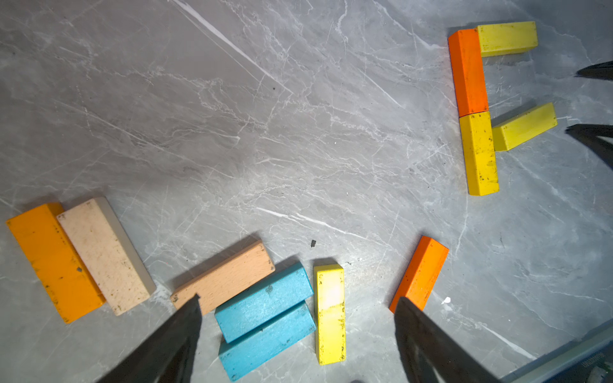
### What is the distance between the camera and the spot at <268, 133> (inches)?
8.4 in

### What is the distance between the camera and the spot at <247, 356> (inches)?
7.8 in

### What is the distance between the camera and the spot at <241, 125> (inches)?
8.2 in

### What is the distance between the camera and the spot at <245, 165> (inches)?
8.3 in

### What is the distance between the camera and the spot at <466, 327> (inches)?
10.6 in

